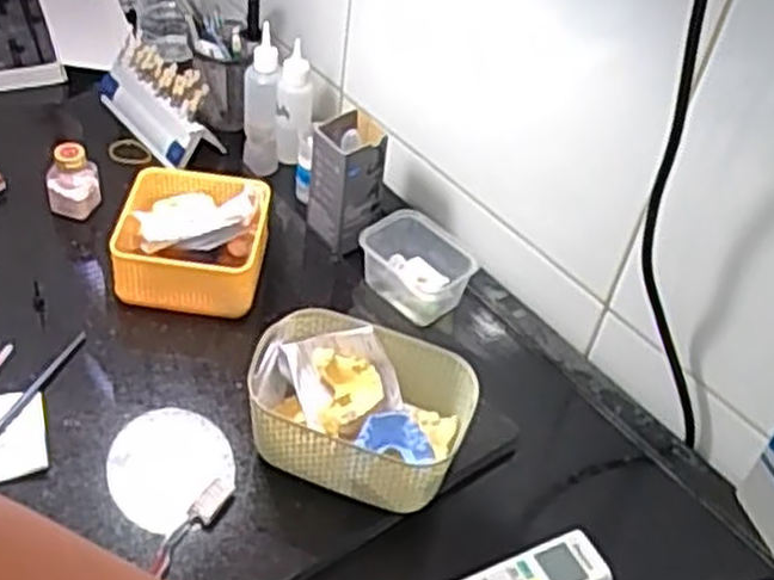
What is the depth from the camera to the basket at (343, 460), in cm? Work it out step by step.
Opposite edges: (247, 370), (463, 443)
Real span parallel to the image plane ≈ 18.4 cm
Span in pixels = √((463 − 247)² + (443 − 370)²) = 228 px
Focal length ≈ 950 px
Distance = focal length × real span ÷ span in pixels = 950 × 18.4 ÷ 228 = 76.7 cm
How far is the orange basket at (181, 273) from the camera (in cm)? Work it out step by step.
Opposite edges: (108, 243), (267, 243)
Real span parallel to the image plane ≈ 15.4 cm
Span in pixels = 267 − 108 = 159 px
Distance = focal length × real span ÷ span in pixels = 950 × 15.4 ÷ 159 = 92.0 cm
